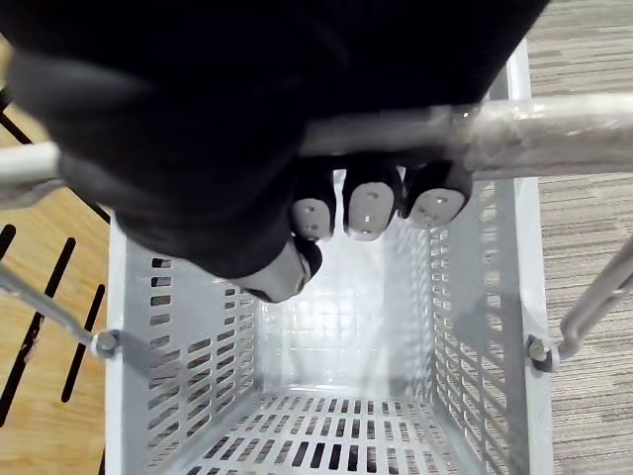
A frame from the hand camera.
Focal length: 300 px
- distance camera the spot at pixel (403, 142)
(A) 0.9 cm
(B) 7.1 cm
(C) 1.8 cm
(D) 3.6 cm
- (B)
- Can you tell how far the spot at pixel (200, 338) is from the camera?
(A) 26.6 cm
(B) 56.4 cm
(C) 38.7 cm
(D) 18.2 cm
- (A)
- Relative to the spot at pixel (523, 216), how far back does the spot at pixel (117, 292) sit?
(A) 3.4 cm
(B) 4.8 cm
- (B)
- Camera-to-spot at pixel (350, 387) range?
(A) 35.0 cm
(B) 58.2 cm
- (A)
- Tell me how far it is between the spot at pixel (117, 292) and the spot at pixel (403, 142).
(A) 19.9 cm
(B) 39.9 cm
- (A)
